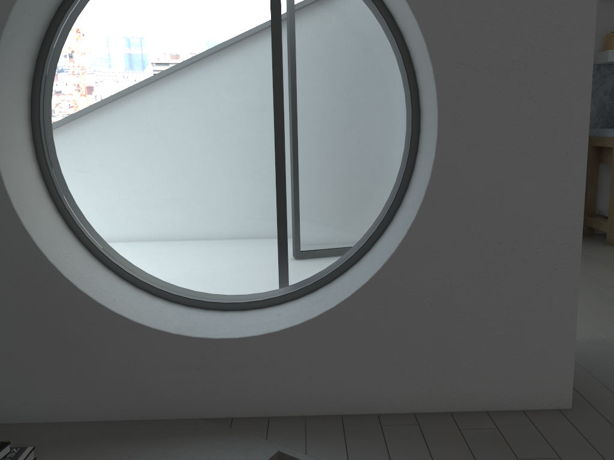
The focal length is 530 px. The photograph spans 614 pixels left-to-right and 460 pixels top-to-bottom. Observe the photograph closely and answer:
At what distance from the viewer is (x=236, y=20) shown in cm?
3287

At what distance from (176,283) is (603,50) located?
17846 millimetres

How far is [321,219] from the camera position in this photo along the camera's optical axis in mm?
48855

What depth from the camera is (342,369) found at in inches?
74.4

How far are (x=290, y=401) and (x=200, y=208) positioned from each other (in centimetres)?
2053

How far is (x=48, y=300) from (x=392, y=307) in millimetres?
1190

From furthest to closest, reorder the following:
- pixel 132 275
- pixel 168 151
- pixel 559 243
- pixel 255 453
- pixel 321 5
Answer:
1. pixel 321 5
2. pixel 168 151
3. pixel 132 275
4. pixel 559 243
5. pixel 255 453

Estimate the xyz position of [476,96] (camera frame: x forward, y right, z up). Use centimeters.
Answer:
(174, 56, 39)

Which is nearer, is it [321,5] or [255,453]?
[255,453]

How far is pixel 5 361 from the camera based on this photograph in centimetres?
187

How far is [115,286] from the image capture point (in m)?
2.01

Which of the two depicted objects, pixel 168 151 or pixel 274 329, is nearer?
pixel 274 329

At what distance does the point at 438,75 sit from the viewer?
173 cm

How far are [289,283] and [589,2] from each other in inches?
1434

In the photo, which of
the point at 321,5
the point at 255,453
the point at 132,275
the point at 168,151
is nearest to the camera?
the point at 255,453

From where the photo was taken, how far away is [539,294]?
1855mm

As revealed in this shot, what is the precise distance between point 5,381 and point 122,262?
1760 cm

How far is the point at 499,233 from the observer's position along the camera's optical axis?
1818mm

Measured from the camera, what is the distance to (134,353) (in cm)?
187

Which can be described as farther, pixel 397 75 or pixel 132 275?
pixel 397 75

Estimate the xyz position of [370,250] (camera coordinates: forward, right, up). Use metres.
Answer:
(2.07, 0.25, -0.14)

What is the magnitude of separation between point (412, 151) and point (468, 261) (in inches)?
18.7

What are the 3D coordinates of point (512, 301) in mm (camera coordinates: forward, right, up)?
(1858, 720, -306)
